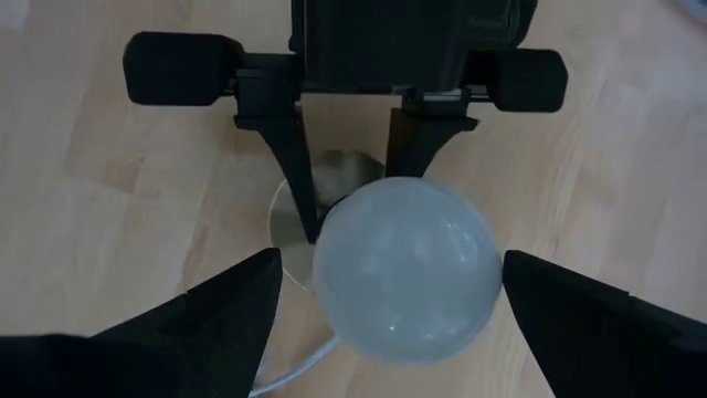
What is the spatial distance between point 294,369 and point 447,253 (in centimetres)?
18.4

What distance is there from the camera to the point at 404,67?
0.327 feet

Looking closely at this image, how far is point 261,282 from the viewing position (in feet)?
0.30

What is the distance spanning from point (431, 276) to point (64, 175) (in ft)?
0.77

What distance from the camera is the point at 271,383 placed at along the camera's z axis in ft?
0.79

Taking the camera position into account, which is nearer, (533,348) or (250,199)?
(533,348)

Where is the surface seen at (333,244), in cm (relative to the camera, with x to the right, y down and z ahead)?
(-0.7, 1.4, 11.3)

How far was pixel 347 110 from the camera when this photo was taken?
24.9 centimetres

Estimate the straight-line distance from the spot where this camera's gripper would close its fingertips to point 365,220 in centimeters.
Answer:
1.5

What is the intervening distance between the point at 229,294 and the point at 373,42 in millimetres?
72

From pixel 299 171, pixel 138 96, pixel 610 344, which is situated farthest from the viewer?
pixel 299 171

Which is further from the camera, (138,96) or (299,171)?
(299,171)

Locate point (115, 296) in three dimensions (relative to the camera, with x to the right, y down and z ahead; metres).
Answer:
(-0.151, 0.061, 0.225)

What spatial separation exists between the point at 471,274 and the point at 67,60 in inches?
10.36

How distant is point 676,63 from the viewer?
0.29 meters

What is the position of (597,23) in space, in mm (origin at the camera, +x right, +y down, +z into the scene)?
(188, -137, 277)

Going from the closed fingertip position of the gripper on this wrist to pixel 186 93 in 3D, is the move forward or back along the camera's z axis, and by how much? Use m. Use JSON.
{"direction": "forward", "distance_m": 0.031}

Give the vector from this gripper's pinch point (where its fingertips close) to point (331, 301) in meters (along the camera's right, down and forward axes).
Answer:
(-0.018, 0.013, 0.003)

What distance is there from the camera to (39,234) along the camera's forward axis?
0.22m

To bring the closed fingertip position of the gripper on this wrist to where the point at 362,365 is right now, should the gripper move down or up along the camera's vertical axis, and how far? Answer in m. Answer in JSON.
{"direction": "down", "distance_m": 0.096}

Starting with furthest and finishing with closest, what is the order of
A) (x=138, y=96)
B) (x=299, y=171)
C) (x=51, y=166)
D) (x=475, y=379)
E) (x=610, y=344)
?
(x=475, y=379)
(x=51, y=166)
(x=299, y=171)
(x=138, y=96)
(x=610, y=344)

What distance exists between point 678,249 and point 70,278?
44.8 centimetres

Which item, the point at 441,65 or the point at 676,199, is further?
the point at 676,199

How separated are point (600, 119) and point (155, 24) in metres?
0.33

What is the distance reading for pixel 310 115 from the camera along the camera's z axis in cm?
24.5

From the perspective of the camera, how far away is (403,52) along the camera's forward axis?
9.8 centimetres

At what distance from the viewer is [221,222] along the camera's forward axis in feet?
0.77
